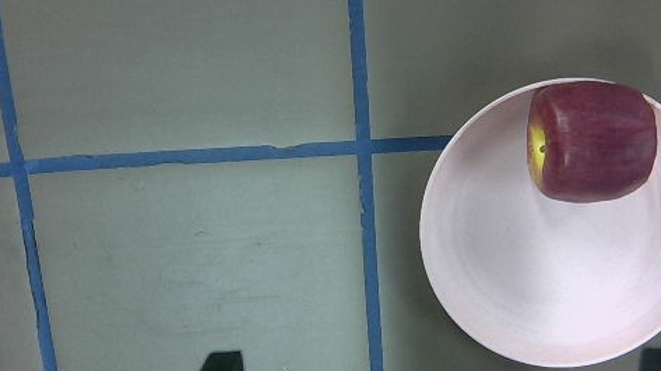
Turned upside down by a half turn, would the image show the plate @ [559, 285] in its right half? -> No.
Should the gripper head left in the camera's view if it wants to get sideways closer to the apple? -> No.
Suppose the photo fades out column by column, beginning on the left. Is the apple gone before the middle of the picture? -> No.
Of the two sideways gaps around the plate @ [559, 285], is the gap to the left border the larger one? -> Yes.
